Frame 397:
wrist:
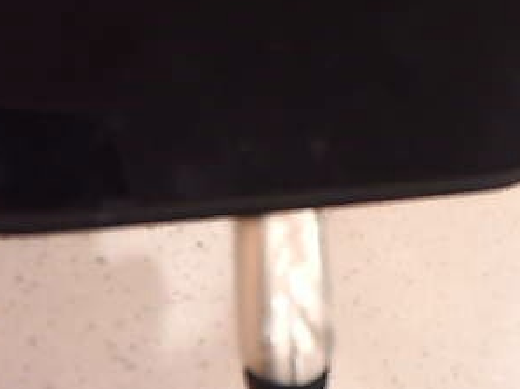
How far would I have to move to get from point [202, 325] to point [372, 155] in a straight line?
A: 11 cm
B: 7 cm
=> A
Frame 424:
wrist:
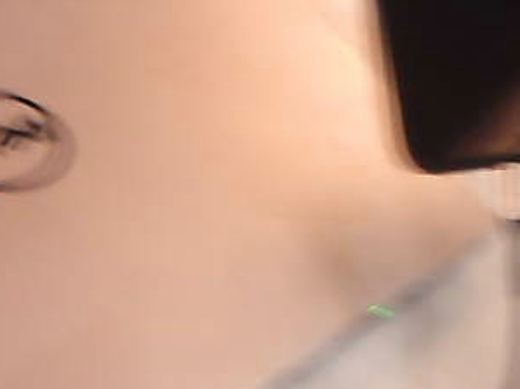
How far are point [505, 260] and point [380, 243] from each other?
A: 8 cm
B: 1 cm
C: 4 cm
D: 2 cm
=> A
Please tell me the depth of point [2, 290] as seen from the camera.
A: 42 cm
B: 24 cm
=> B
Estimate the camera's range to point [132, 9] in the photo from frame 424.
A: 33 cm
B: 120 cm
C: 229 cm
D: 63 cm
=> A
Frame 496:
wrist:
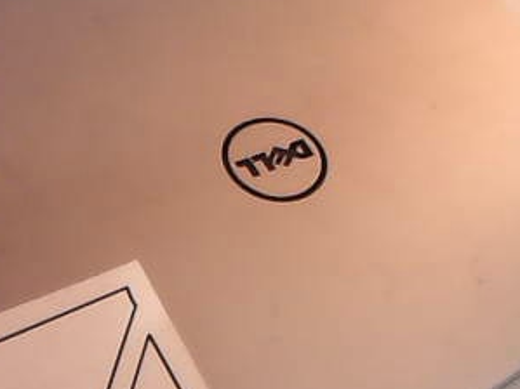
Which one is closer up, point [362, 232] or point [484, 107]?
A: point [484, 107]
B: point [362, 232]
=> B
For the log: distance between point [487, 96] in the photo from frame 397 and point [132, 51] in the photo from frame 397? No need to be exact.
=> 4 cm
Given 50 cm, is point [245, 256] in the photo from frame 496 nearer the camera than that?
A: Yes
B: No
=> A
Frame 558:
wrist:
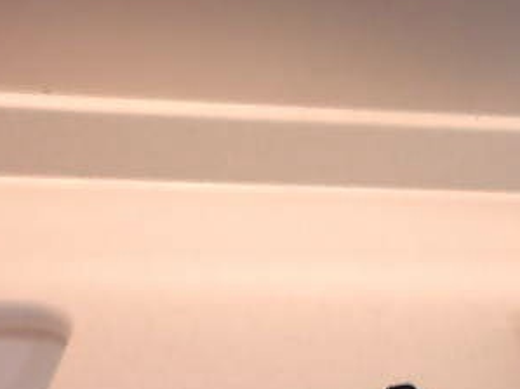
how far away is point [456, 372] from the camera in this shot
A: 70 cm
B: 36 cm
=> B
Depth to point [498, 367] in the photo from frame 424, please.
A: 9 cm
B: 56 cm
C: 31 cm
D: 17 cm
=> C
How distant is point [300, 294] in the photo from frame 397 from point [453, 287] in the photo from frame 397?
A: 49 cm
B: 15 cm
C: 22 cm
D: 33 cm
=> B
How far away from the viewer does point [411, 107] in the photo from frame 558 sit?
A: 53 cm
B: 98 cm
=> A
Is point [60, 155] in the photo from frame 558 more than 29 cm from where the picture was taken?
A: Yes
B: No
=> A
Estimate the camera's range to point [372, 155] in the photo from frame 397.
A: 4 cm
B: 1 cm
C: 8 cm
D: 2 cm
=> C
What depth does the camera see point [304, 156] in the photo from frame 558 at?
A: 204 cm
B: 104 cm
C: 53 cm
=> C
